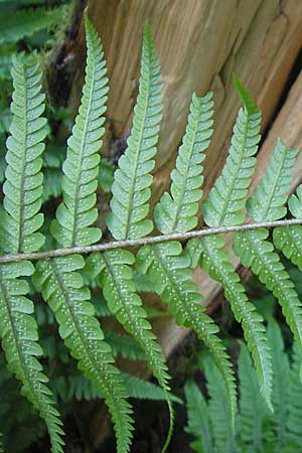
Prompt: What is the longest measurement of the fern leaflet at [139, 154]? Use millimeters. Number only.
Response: 80

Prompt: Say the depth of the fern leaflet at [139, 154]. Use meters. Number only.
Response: 0.309

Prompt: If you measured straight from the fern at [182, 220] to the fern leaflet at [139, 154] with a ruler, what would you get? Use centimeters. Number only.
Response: 3.0

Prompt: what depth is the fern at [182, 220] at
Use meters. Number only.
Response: 0.315

